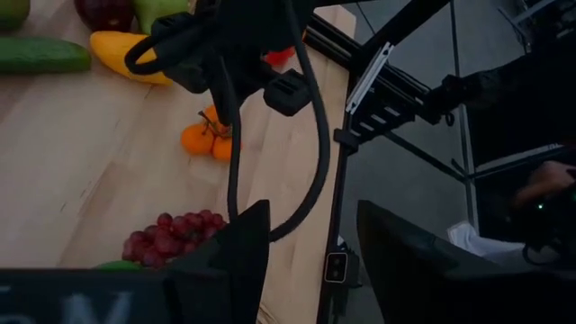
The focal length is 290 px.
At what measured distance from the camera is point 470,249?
1.919 metres

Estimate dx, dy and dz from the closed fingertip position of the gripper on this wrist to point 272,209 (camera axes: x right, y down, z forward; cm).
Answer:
(-3.8, 5.0, 34.1)

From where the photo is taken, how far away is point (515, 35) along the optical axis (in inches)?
157.91

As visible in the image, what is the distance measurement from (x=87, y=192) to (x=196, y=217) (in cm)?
12.7

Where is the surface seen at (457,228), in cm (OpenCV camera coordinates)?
(117.6, 44.6, 202.9)

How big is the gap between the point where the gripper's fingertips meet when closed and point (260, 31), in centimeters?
13.5

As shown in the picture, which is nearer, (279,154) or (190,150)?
(190,150)

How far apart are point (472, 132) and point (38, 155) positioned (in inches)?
112.17

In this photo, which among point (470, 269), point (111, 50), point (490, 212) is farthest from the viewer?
point (490, 212)

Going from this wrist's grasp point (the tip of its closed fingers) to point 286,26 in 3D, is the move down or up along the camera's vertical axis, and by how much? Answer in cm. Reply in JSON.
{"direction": "up", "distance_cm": 11.0}

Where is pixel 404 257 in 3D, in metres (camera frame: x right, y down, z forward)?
(0.028, 0.023, 0.071)

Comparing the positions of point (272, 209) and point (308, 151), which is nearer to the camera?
point (272, 209)

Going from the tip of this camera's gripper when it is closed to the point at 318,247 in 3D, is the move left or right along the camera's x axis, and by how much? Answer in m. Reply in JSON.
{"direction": "right", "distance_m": 0.035}

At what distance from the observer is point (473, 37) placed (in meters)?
3.275

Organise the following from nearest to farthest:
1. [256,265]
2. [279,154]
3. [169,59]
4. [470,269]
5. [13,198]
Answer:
[470,269] < [256,265] < [169,59] < [13,198] < [279,154]

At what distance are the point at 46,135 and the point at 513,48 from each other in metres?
5.030

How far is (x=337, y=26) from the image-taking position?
2.213 ft

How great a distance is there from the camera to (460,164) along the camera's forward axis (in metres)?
2.356

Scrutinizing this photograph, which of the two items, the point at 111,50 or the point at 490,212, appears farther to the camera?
the point at 490,212

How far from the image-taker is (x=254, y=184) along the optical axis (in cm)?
44.7

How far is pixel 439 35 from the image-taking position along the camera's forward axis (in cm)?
284.9

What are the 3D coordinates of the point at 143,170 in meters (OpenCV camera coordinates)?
(-0.189, 0.008, 0.374)

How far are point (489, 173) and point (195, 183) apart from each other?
2.414 meters

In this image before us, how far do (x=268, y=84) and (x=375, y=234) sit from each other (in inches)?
8.60

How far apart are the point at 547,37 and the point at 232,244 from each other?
5.173m

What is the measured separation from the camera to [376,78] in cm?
65.8

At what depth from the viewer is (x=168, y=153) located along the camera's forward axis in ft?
1.299
